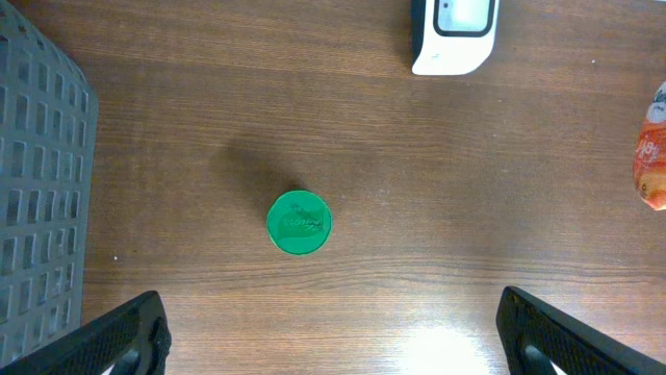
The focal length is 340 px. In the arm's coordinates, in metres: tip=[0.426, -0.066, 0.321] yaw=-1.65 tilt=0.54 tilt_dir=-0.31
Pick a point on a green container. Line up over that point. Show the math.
Green container: pixel (299, 222)
Where the gripper would land: (298, 237)
Offset right in the image ≈ 0.001 m
Offset up in the image ≈ 0.015 m
Image right, in the arm's axes = (cos(yaw), sin(yaw)) = (cos(-1.65), sin(-1.65)) = (-0.079, -0.997)
Image up, in the arm's axes = (-sin(yaw), cos(yaw)) = (0.997, -0.079)
Move = offset right × image right + offset up × image up = 0.001 × (-0.079, -0.997) + 0.015 × (0.997, -0.079) = (0.015, -0.002) m
New position = tip + move = (0.426, -0.066) + (0.015, -0.002) = (0.441, -0.068) m
Length of the move = √(0.015² + (-0.002)²) = 0.015 m
Lined up already (within 0.02 m)? 0.015 < 0.02, so yes
